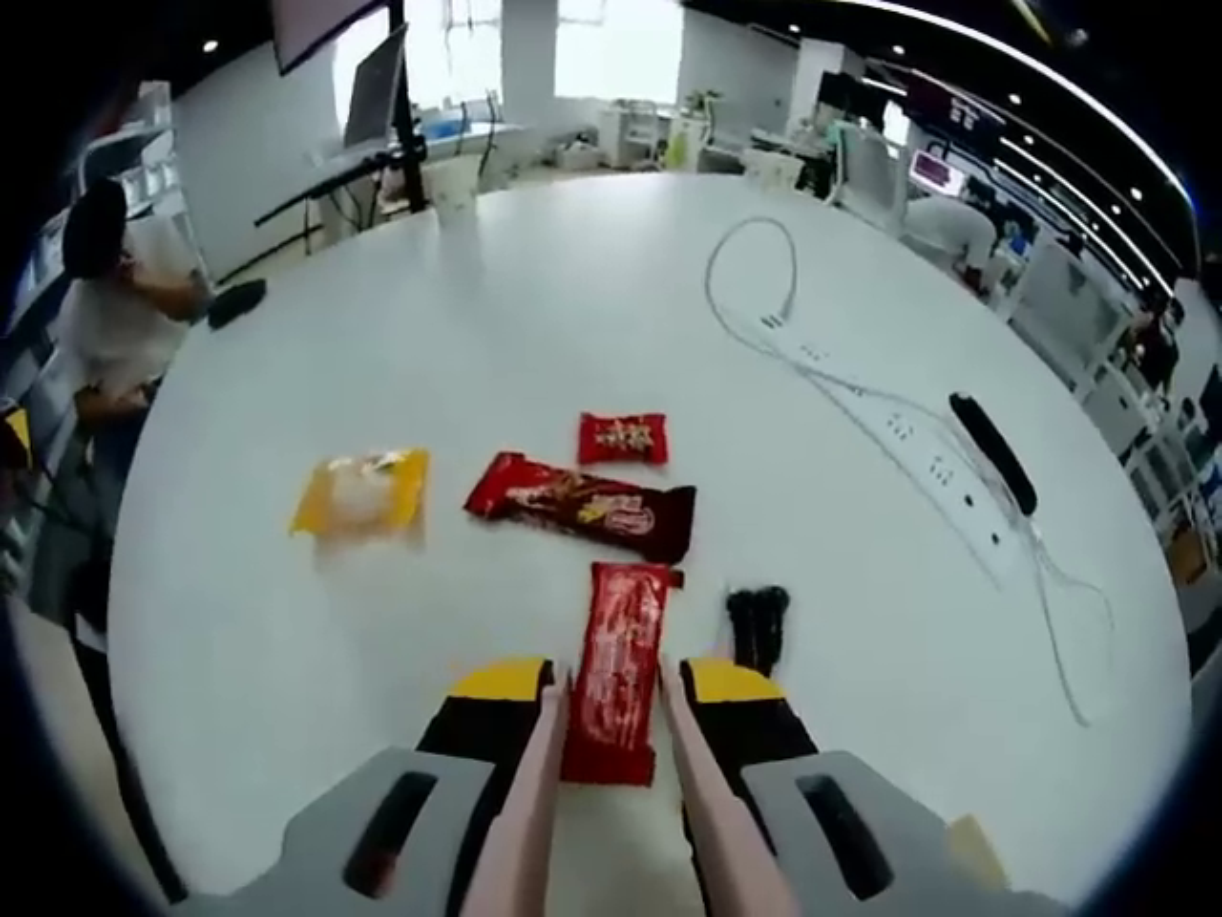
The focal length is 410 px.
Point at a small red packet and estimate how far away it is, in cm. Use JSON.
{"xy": [623, 438], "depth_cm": 19.3}
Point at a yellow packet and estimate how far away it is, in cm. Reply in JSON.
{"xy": [358, 491], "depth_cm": 15.9}
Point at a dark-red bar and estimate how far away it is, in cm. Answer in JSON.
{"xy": [583, 507], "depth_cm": 16.5}
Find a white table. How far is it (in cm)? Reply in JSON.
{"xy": [478, 287], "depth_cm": 29.6}
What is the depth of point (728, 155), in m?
2.462
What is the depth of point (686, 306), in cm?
28.7
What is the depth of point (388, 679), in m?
0.127
